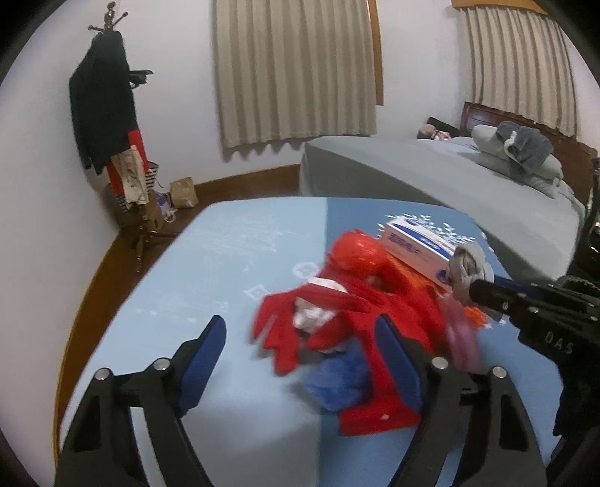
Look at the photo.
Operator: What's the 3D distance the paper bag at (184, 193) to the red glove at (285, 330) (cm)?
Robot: 192.8 cm
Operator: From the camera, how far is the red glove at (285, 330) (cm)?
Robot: 19.6 cm
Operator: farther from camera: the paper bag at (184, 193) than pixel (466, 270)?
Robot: yes
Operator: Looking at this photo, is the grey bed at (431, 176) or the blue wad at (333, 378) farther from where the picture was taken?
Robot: the grey bed
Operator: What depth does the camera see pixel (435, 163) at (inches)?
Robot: 39.8 in
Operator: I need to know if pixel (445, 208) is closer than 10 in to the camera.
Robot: no
